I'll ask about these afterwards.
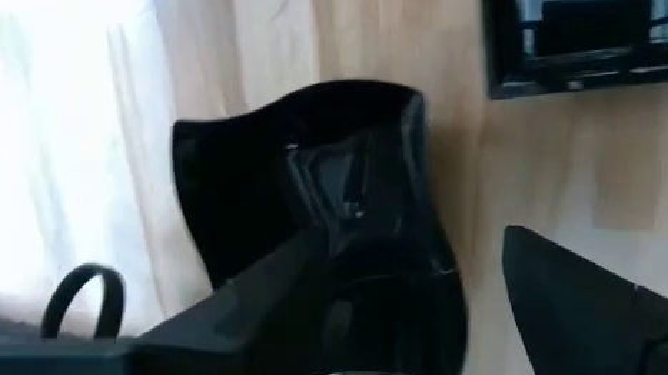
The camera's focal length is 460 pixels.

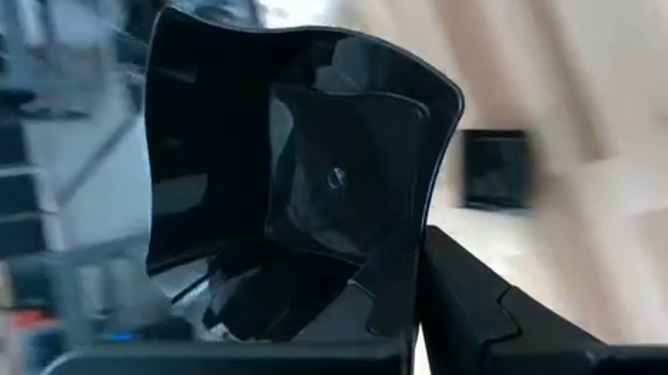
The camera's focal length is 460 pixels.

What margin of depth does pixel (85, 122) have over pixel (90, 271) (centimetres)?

54.9

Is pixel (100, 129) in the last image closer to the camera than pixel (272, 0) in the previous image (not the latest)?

no

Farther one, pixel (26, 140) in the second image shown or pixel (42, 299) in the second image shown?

pixel (26, 140) in the second image shown

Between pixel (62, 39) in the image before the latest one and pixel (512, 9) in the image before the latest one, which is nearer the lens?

pixel (512, 9) in the image before the latest one

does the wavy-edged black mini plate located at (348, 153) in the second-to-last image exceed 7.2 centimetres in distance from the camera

yes

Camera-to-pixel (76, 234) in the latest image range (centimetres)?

425.7

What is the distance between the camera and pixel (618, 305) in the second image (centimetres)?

29.3

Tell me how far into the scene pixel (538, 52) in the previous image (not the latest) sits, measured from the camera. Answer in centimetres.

11.4

